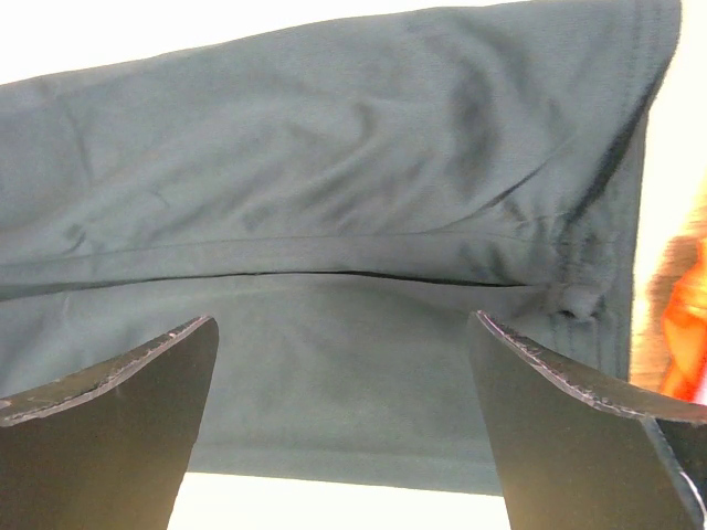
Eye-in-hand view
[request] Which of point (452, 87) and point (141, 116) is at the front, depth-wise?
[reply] Point (452, 87), it seems.
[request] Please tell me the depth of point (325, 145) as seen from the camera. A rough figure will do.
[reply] Looks like 19 centimeters.
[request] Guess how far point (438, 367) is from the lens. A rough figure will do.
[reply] 20 centimeters or so.
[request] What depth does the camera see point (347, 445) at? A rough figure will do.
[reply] Depth: 22 centimeters.
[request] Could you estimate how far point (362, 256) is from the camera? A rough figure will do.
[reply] Point (362, 256) sits about 20 centimeters away.
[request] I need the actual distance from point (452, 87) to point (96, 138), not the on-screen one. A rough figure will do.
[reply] They're about 18 centimeters apart.
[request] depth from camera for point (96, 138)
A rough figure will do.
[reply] It's 22 centimeters away.
